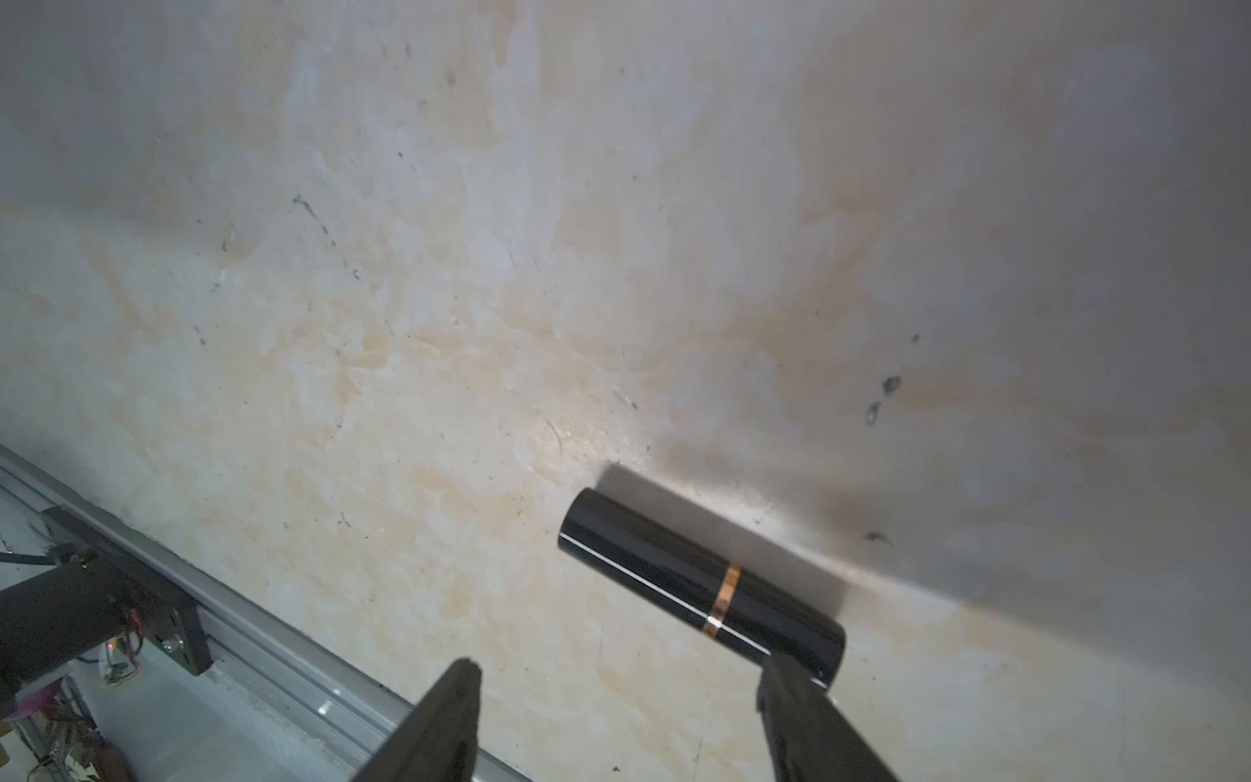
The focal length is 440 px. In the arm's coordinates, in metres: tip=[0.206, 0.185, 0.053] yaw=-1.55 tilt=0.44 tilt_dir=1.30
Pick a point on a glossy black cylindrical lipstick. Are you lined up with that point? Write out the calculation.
Glossy black cylindrical lipstick: at (704, 586)
Where the gripper would land: (665, 583)
Offset right in the picture ≈ 0.010 m
Offset up in the picture ≈ 0.000 m
Picture right, in the arm's axes = (cos(yaw), sin(yaw)) = (cos(-1.55), sin(-1.55)) = (0.021, -1.000)
Picture up, in the arm's axes = (-sin(yaw), cos(yaw)) = (1.000, 0.021)
Move = offset right × picture right + offset up × picture up = 0.010 × (0.021, -1.000) + 0.000 × (1.000, 0.021) = (0.000, -0.010) m
New position = tip + move = (0.206, 0.185) + (0.000, -0.010) = (0.206, 0.175) m
Distance to move = √(0.000² + (-0.010)²) = 0.010 m
Lined up (within 0.02 m)? 0.010 < 0.02, so yes
